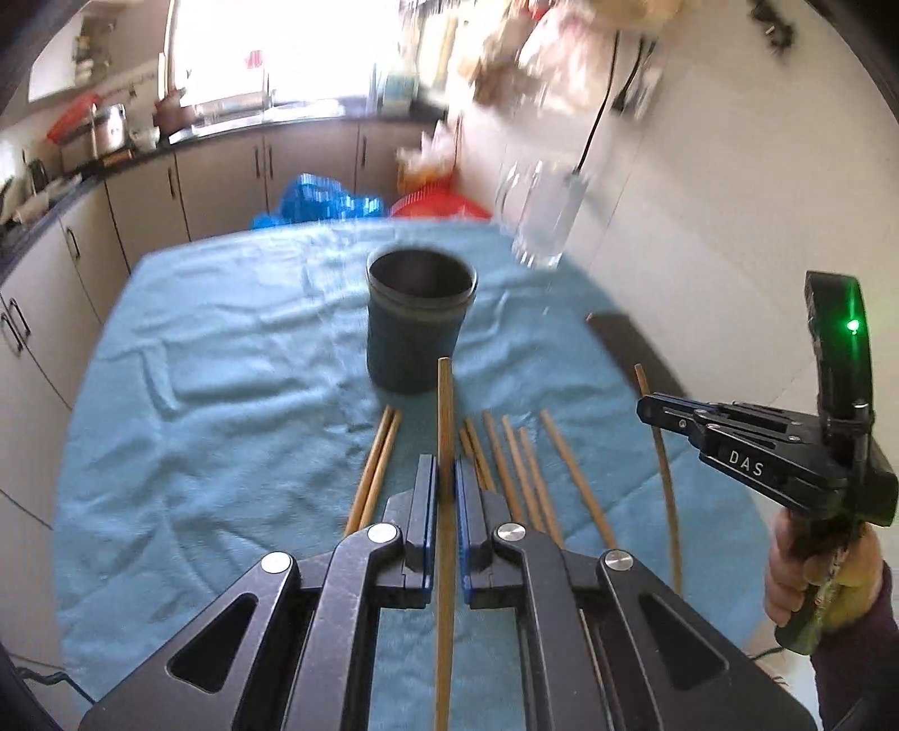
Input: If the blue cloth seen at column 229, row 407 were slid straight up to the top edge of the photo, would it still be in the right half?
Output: no
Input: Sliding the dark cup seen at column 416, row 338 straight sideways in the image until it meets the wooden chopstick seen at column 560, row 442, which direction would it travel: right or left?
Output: right
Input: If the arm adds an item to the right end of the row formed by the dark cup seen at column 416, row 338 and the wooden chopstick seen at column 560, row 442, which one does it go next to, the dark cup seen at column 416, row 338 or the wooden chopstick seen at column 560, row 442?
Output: the wooden chopstick
